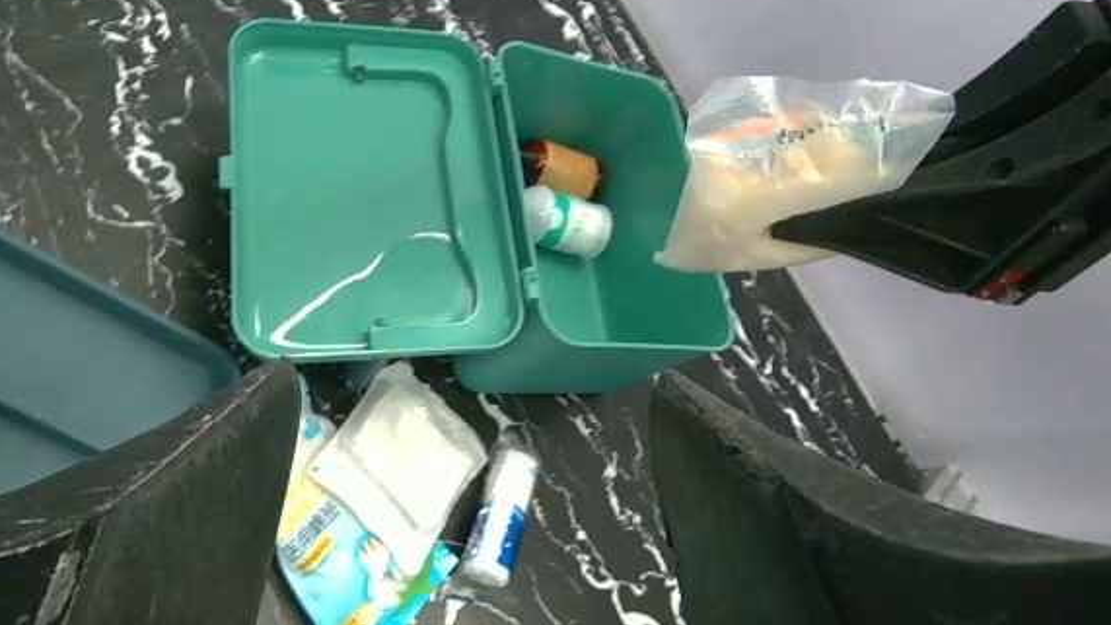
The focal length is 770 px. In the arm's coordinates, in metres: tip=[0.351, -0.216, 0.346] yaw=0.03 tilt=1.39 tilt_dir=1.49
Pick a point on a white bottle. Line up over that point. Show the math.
White bottle: pixel (567, 224)
Where the gripper would land: (165, 571)
Gap right in the picture ≈ 0.236 m
Gap up in the picture ≈ 0.260 m
Picture right, in the arm's axes = (cos(yaw), sin(yaw)) = (cos(0.03), sin(0.03)) = (1.000, 0.030)
Picture up, in the arm's axes = (-sin(yaw), cos(yaw)) = (-0.030, 1.000)
Move = gap right × picture right + gap up × picture up = 0.236 × (1.000, 0.030) + 0.260 × (-0.030, 1.000) = (0.228, 0.267) m
Goal = tip + move = (0.351, -0.216) + (0.228, 0.267) = (0.579, 0.051) m
Length of the move = √(0.228² + 0.267²) = 0.351 m
Lined up before the move (within 0.02 m)? 0.351 ≥ 0.02, so no
